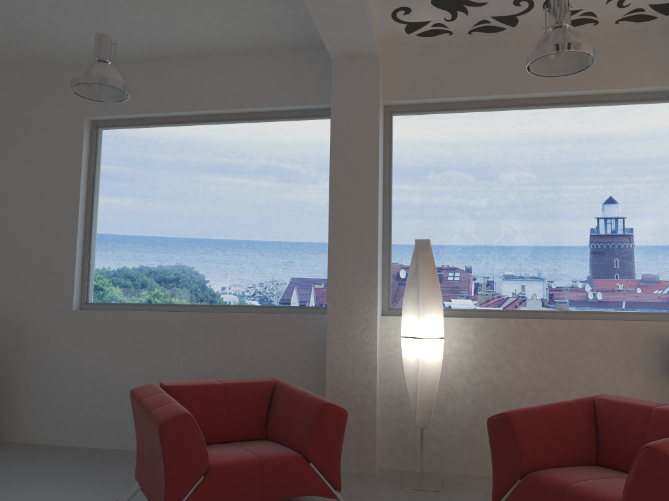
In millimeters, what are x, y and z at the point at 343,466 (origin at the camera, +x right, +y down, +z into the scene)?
(68, 1654, 4439)

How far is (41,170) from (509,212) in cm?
428

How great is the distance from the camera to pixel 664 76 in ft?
14.6

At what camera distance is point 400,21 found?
4526 mm

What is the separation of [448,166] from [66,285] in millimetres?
3579

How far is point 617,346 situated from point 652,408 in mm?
1096

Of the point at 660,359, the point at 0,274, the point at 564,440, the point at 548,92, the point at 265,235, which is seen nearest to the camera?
the point at 564,440

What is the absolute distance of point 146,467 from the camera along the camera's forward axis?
3.48m

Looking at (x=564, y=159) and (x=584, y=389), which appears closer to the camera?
(x=584, y=389)

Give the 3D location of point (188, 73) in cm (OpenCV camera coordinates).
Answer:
(-133, -161, 527)

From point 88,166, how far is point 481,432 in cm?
423

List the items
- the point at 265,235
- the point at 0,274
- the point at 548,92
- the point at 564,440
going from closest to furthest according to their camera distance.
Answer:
the point at 564,440 → the point at 548,92 → the point at 265,235 → the point at 0,274

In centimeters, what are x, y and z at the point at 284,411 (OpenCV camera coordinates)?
(-33, 107, 385)

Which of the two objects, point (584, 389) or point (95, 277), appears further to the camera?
point (95, 277)

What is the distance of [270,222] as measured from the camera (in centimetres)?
510

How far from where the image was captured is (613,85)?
4.53m

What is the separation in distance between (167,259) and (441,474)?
9.74 feet

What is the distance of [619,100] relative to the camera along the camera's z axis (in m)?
4.62

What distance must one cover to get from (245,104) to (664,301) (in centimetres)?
378

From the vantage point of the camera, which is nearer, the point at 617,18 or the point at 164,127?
the point at 617,18

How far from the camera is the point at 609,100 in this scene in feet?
15.2

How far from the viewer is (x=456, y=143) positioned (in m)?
4.85

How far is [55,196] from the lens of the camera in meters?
5.41
